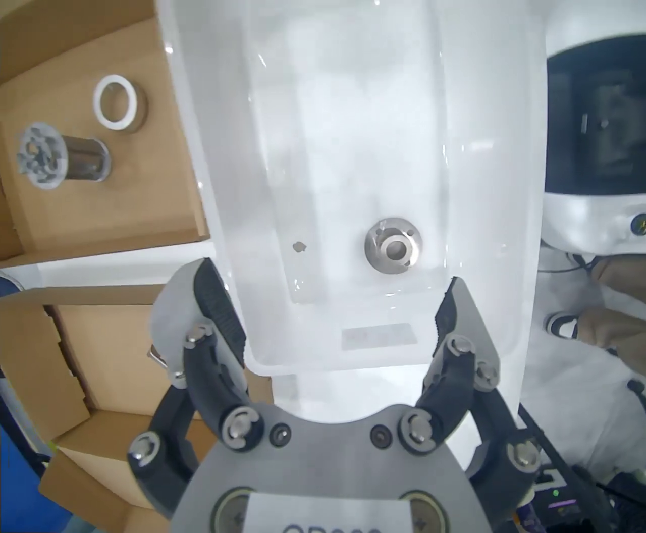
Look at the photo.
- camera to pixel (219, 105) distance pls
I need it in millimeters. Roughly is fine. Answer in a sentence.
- Pixel (219, 105) sits about 188 mm away.
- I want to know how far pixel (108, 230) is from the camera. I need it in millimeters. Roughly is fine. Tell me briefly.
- Estimated at 273 mm.
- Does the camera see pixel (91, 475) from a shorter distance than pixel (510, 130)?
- nope
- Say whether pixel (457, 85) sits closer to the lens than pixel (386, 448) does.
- nope
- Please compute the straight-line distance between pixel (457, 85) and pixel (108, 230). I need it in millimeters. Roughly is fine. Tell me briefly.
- Estimated: 391 mm.
